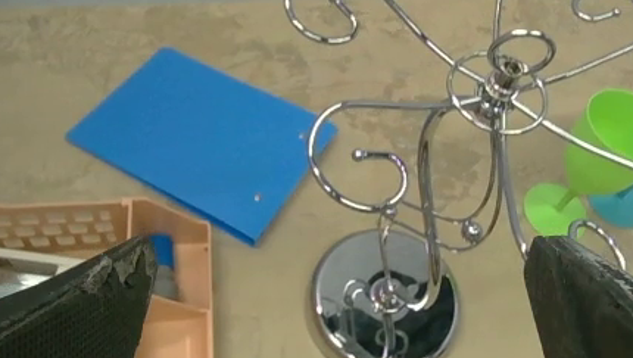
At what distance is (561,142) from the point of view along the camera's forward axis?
2.422 feet

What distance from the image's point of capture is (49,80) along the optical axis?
2.292 ft

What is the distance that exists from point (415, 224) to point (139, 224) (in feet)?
0.887

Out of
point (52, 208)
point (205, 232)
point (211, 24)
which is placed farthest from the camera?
point (211, 24)

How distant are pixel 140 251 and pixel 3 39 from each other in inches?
26.40

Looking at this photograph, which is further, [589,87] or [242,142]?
[589,87]

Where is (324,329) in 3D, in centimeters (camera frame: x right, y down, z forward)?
(0.9, 13.1, 56.7)

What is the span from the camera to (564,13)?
0.867m

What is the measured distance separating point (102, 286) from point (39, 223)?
45.6 cm

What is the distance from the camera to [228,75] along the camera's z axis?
0.718 metres

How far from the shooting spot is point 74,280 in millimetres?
118

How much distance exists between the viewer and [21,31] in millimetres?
729

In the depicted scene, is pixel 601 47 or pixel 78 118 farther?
pixel 601 47

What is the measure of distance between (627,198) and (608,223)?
0.045 metres

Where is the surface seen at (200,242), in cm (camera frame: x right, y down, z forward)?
(-10.5, 5.8, 60.6)

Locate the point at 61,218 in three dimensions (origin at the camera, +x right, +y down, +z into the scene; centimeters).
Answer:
(-20.6, 3.1, 54.4)

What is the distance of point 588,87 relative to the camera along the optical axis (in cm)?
79.4

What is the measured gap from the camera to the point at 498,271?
0.639 m

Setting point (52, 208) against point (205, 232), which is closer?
point (52, 208)

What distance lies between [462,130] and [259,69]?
0.811 ft

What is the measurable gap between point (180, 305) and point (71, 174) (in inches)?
7.85

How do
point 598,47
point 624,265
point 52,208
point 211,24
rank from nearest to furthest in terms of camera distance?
point 52,208 → point 624,265 → point 211,24 → point 598,47

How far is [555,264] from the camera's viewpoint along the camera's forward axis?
134 mm
